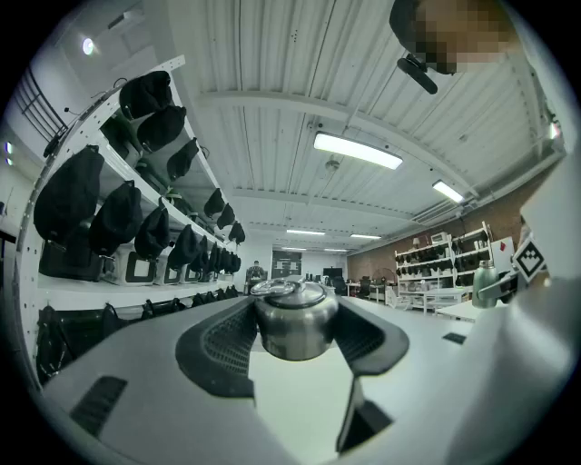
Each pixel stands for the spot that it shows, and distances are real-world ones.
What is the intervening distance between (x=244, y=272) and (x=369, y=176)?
4932 mm

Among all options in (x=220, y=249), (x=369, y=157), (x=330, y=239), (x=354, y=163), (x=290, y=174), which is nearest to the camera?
(x=220, y=249)

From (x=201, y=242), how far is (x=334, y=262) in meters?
5.58

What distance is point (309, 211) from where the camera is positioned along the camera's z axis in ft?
11.88

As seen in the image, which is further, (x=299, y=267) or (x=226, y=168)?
(x=299, y=267)

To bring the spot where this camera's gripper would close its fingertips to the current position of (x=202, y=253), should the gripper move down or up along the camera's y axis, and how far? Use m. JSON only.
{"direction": "down", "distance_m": 0.098}

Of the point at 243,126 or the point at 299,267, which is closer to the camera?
the point at 243,126

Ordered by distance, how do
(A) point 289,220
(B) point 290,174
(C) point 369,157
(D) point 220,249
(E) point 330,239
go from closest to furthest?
(D) point 220,249, (C) point 369,157, (B) point 290,174, (A) point 289,220, (E) point 330,239

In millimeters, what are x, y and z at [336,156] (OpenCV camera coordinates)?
(679, -1170, 1917)

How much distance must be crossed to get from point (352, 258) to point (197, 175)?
6.10 m

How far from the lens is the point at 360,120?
3.827ft

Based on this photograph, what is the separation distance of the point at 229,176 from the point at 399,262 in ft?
17.67

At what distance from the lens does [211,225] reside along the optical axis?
55.95 inches

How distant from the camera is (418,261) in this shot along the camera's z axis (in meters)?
3.15

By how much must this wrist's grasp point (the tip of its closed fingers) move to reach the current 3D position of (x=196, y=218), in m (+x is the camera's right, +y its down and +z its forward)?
(-0.847, -0.172, 0.944)

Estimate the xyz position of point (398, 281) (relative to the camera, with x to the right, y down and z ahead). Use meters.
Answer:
(3.451, 1.627, 3.647)

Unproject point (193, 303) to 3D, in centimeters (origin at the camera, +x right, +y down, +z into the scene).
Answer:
(-65.6, 47.9, 73.4)

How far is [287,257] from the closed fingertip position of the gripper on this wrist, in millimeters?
5449

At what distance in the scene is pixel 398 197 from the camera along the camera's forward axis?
269.1 cm

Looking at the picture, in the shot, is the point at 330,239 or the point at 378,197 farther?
the point at 330,239

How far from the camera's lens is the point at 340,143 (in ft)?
4.26

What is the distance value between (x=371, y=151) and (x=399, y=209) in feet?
8.99

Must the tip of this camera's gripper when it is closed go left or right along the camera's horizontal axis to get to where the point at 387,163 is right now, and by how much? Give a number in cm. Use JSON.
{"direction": "right", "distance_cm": 121.1}

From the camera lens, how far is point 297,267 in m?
5.47

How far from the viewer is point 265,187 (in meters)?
2.78

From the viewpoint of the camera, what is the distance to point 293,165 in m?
2.17

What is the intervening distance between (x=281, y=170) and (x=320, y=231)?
2.93m
